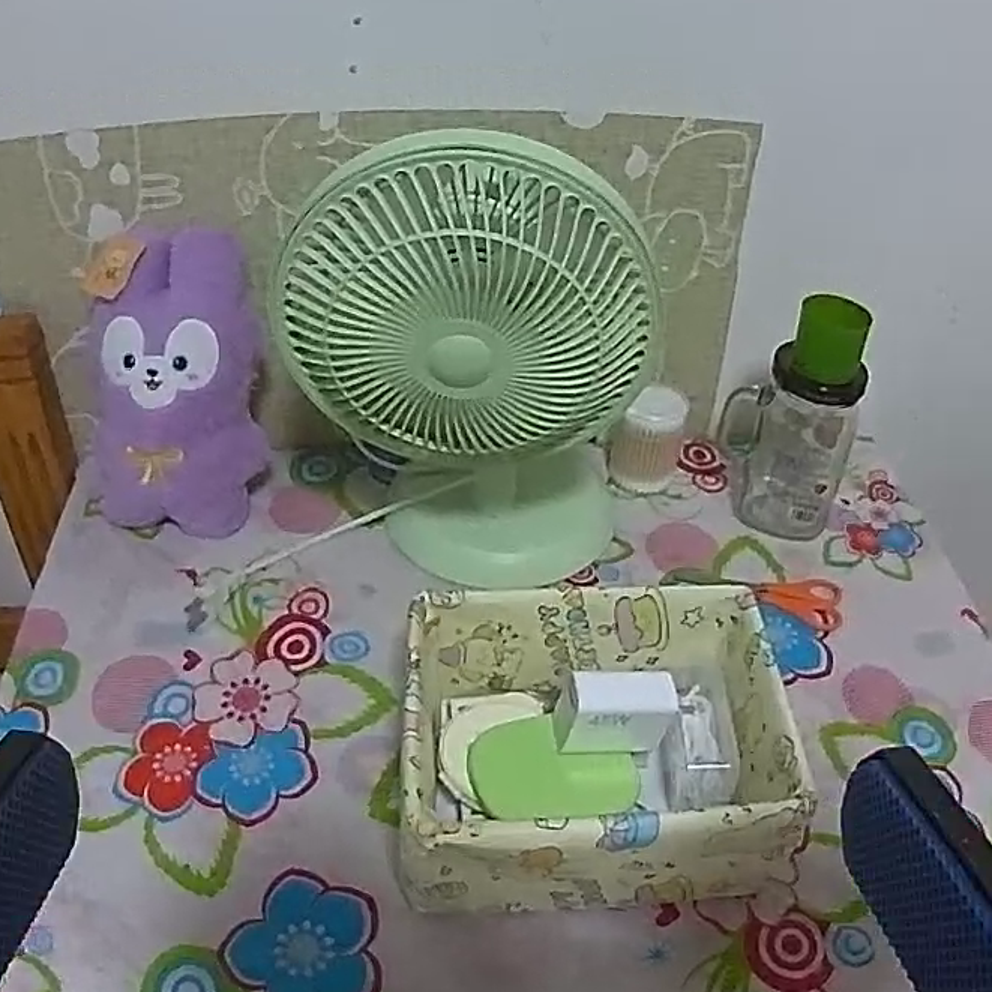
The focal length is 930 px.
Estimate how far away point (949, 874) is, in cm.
8.0
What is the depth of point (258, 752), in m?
0.531
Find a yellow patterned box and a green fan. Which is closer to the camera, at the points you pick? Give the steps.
Yellow patterned box: at (471, 643), depth ≈ 52.1 cm
Green fan: at (462, 303), depth ≈ 46.0 cm
Comparison: 46.0 < 52.1
Answer: green fan
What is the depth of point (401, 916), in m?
0.448
